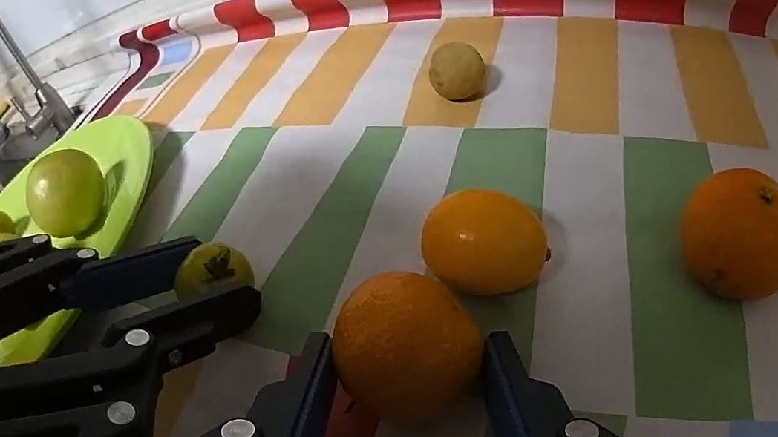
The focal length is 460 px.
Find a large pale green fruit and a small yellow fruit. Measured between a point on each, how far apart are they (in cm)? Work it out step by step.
Large pale green fruit: at (65, 184), depth ≈ 18.9 cm
Small yellow fruit: at (457, 67), depth ≈ 19.9 cm
Offset across the image ≈ 20.7 cm
Depth offset = 19.9 - 18.9 = 1.0 cm
Distance = √(offset across the image² + depth offset²) = √(20.7² + 1.0²) = 20.7 cm
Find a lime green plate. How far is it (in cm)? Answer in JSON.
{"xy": [119, 144], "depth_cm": 24.5}
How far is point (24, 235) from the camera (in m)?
0.235
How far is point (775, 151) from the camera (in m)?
0.151
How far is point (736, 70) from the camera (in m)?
0.188
